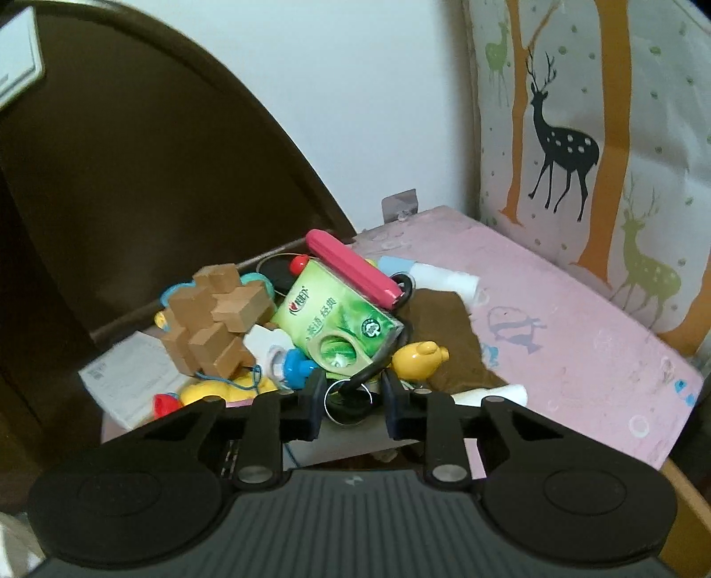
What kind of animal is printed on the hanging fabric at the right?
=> Deer
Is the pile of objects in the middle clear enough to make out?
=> Yes, the pile is lit well enough and clear enough to make out individual objects.
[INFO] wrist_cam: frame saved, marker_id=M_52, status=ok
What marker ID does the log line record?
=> The log line records the marker ID M_52.
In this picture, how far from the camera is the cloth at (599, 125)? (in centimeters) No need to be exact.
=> 19
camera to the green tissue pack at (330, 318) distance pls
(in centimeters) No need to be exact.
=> 21
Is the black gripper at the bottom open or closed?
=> Open
